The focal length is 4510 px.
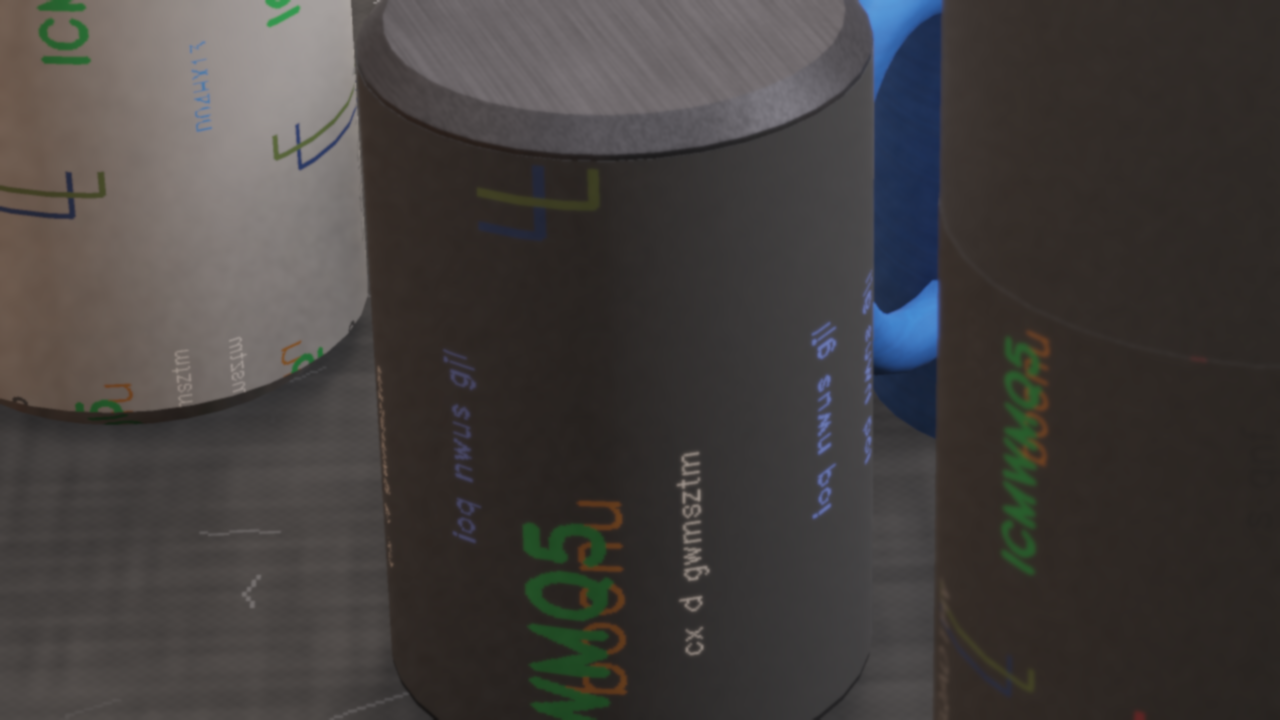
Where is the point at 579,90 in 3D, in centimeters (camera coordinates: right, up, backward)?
(-0.8, 3.7, -62.2)

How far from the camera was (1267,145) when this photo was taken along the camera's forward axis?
0.458 meters

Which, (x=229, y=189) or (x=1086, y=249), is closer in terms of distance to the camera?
(x=1086, y=249)

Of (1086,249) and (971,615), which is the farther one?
(971,615)

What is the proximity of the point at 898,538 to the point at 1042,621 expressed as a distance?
226 millimetres

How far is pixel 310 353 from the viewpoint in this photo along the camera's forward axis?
768mm

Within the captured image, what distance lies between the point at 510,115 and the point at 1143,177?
0.552 feet

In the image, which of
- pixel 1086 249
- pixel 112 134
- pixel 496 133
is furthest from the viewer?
pixel 112 134

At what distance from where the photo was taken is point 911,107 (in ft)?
2.389

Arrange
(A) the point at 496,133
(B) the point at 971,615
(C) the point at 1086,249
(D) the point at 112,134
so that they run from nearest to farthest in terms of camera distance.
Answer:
(C) the point at 1086,249 < (B) the point at 971,615 < (A) the point at 496,133 < (D) the point at 112,134

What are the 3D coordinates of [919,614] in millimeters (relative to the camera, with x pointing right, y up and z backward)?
(44, -40, -707)

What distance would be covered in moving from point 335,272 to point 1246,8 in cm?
33.5

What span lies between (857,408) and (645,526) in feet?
0.128

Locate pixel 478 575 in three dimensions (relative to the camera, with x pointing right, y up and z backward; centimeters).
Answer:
(-2.3, -3.1, -65.5)

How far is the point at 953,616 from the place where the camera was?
20.40 inches

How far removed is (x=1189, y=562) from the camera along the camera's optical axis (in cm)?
48.5

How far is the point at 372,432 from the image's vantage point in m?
0.759

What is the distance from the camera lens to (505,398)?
25.06 inches

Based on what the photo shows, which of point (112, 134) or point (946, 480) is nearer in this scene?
point (946, 480)

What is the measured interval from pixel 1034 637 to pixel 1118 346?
42mm

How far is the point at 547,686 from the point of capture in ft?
2.160

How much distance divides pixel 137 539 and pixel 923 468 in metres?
0.129

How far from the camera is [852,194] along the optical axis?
0.640 m
